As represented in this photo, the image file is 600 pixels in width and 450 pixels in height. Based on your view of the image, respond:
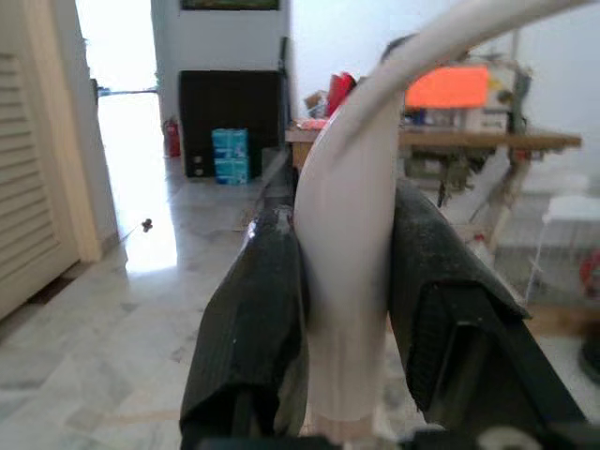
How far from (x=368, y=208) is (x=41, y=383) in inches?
50.20

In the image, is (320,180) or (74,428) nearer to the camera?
(320,180)

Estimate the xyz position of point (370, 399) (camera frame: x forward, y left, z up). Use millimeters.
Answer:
(102, -19, -49)

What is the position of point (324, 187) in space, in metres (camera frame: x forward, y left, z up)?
(0.070, -0.005, 0.006)

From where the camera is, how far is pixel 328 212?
0.07 meters

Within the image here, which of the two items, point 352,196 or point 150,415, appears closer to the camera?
point 352,196

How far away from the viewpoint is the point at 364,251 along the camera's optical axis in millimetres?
74

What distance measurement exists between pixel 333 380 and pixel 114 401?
3.607ft

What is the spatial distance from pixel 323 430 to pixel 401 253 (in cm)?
5.7

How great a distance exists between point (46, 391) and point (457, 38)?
126.1 cm

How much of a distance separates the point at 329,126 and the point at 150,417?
107.6cm

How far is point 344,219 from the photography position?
2.80 inches

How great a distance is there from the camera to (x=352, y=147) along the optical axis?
6.6cm

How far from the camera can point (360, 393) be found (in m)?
0.10

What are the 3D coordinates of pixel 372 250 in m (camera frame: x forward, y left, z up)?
(0.075, -0.014, -0.006)

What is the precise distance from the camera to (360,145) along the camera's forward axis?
0.217 ft

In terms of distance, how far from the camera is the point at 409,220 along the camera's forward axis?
0.08 m

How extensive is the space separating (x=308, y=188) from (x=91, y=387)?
3.924 ft

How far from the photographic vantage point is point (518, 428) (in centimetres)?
8.6

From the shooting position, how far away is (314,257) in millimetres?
76
